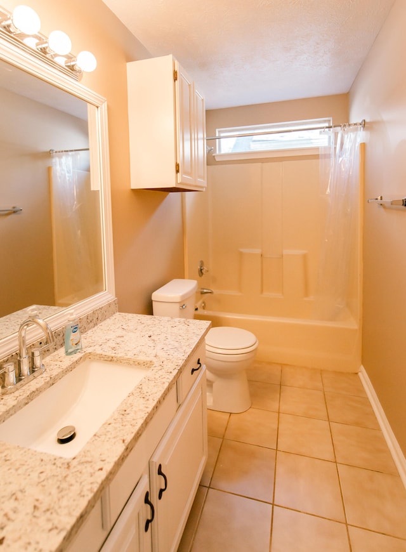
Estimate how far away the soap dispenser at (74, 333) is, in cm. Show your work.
Edge pixels: (70, 311), (73, 354)
True size ≈ 15.9 cm
Size in pixels = √((73 - 70)² + (354 - 311)²) = 43 px
Focal length ≈ 320 px
Depth = focal length × true size / size in pixels = 320 × 15.9 / 43 = 118.3 cm
